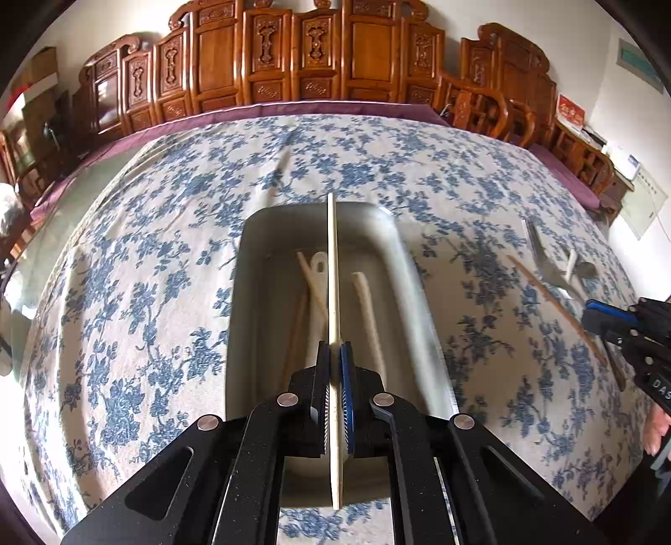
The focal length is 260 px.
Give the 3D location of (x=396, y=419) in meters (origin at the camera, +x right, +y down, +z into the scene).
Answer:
(0.019, 0.041, 0.069)

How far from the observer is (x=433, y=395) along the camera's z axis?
0.14 meters

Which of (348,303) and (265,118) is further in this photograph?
(265,118)

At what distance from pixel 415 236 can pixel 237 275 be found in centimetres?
18.9

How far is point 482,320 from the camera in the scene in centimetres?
21.0

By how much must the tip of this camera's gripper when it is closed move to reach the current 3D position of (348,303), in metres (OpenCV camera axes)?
(0.011, -0.020, 0.081)

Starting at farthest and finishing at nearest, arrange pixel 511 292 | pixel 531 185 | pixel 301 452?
pixel 531 185 > pixel 511 292 > pixel 301 452

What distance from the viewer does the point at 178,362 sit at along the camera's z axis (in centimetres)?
17.5

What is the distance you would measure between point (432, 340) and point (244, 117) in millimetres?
1009

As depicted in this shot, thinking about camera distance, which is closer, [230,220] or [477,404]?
[477,404]

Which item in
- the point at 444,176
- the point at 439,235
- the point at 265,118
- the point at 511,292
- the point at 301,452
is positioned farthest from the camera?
the point at 265,118

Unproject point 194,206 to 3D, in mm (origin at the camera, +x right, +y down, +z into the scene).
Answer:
(-180, -102, 286)

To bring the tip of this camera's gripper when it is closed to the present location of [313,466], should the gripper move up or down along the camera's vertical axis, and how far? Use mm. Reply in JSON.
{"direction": "down", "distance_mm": 81}

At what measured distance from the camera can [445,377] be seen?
0.12 meters

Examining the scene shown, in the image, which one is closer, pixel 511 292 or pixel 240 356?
pixel 240 356

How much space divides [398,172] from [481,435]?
14.10 inches

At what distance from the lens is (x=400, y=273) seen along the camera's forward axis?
0.639ft

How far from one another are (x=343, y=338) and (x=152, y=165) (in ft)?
1.59

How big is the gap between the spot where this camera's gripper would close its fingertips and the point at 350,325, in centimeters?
7.2

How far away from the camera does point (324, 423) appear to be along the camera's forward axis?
0.243 ft

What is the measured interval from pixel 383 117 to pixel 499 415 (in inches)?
23.36

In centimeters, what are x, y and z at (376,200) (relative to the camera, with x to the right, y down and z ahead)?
(5.0, -10.4, 30.0)

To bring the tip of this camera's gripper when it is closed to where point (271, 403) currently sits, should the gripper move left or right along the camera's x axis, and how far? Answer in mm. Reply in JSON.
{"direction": "left", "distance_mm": 21}

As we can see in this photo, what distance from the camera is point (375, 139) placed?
414 mm

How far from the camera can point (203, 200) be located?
294 mm

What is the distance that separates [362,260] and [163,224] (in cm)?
24.9

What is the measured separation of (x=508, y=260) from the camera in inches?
10.07
